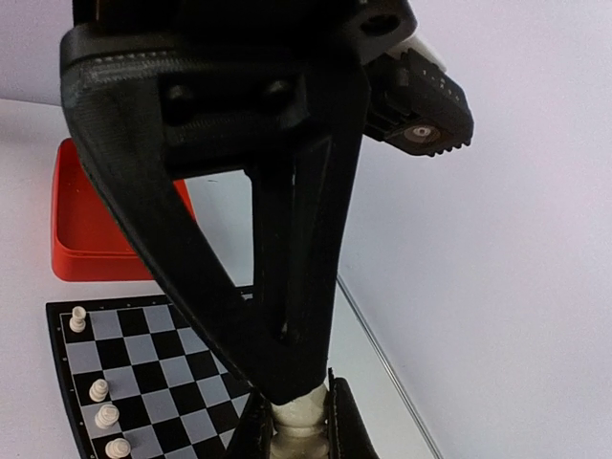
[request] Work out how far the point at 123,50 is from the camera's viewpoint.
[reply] 4.3 cm
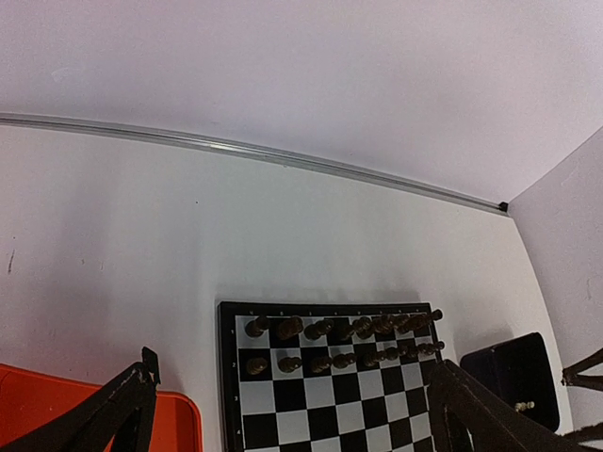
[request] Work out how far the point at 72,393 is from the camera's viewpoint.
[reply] 20.5 cm
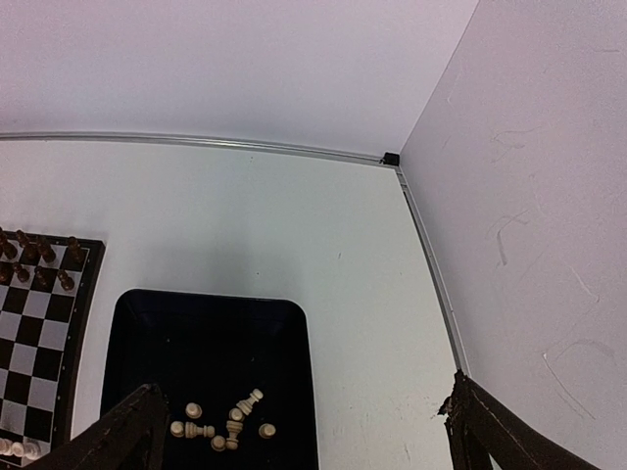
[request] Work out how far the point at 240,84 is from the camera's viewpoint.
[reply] 48.8 cm
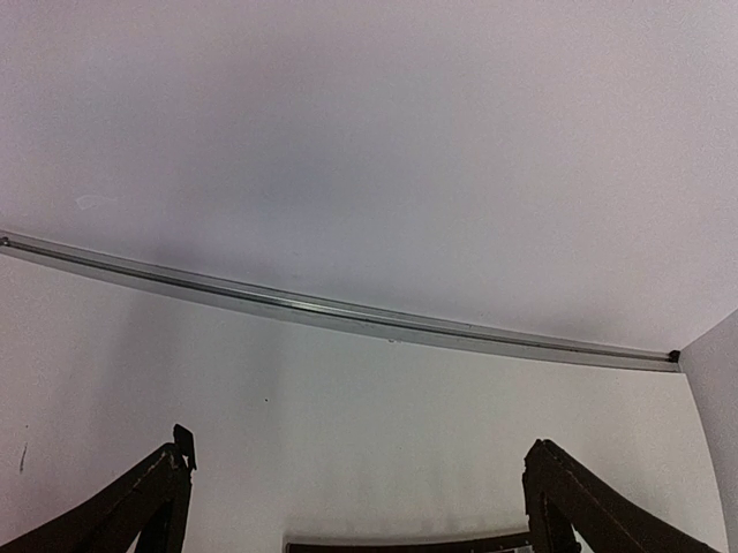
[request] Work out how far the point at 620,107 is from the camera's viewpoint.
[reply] 24.2 cm
